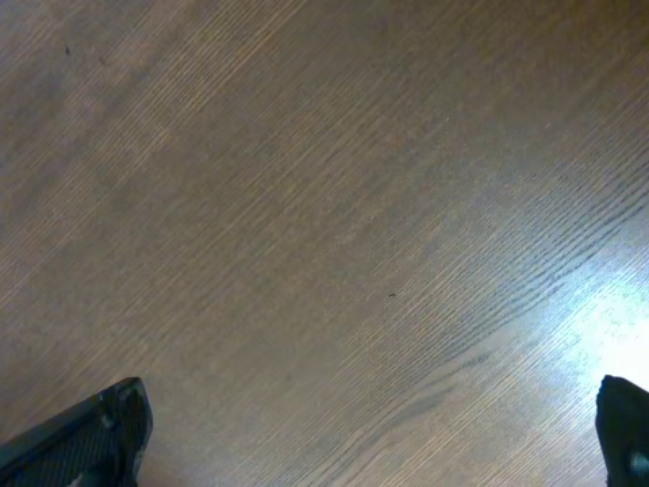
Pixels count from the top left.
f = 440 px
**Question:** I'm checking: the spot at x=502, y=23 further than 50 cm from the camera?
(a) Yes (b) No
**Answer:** (b) No

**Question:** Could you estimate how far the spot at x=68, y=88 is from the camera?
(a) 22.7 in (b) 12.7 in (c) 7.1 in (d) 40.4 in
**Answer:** (b) 12.7 in

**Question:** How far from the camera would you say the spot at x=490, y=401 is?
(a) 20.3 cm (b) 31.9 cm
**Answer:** (b) 31.9 cm

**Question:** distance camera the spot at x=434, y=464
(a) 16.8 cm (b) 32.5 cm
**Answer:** (b) 32.5 cm

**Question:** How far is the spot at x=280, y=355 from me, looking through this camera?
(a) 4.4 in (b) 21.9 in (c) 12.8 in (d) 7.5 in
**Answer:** (c) 12.8 in

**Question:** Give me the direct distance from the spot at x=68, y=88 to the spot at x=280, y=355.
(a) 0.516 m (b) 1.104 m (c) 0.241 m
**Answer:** (c) 0.241 m

